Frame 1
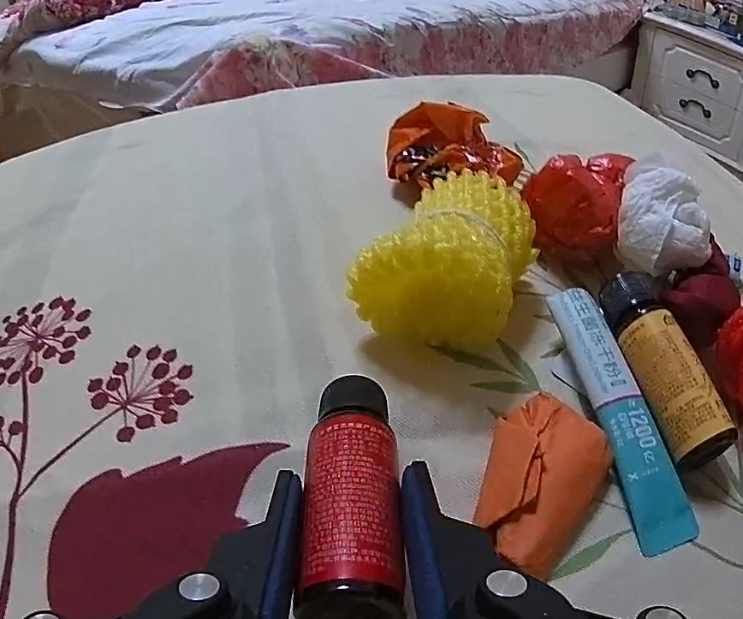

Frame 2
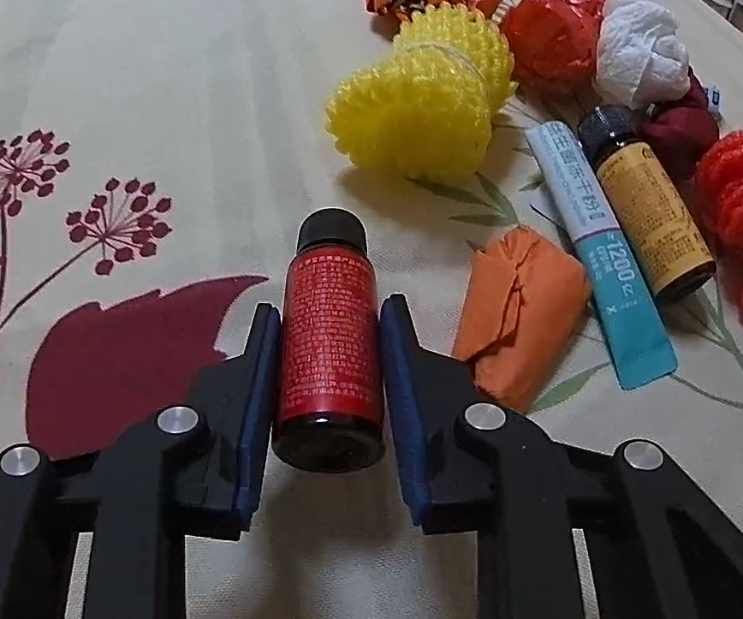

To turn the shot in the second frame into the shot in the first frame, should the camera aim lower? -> no
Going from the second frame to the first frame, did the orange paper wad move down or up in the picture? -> down
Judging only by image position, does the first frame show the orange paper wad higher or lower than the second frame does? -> lower
